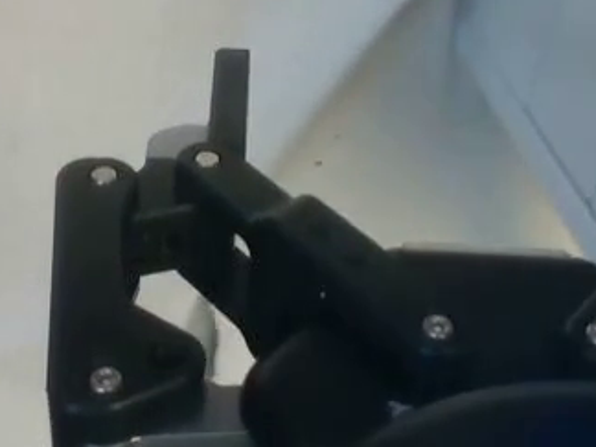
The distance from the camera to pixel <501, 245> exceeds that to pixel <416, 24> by 10.7 cm.
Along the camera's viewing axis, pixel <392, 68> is 59.8 cm out.
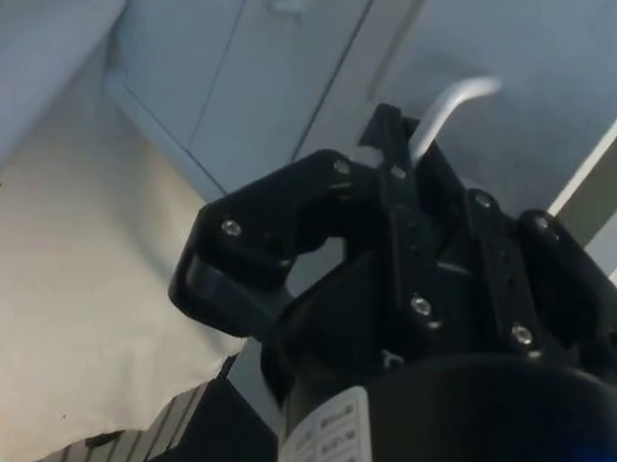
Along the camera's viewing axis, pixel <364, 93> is 39.0 cm out.
